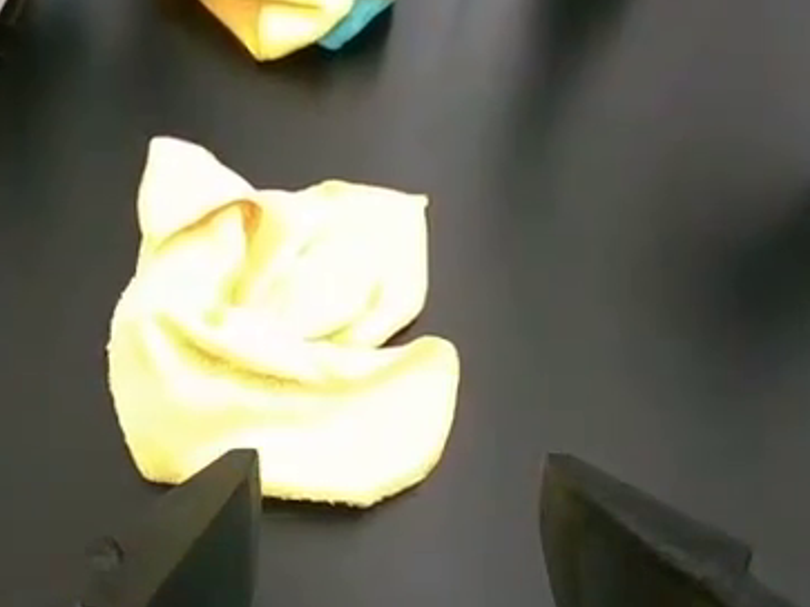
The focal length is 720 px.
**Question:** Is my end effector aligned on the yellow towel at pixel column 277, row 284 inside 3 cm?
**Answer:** no

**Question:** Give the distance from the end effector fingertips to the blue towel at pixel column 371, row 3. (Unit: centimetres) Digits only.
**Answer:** 37.1

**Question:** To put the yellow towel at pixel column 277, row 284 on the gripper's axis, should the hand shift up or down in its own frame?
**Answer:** down

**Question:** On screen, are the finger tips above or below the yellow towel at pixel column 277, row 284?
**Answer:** below

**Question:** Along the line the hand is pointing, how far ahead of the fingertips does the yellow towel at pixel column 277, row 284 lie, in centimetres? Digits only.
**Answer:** 21.3

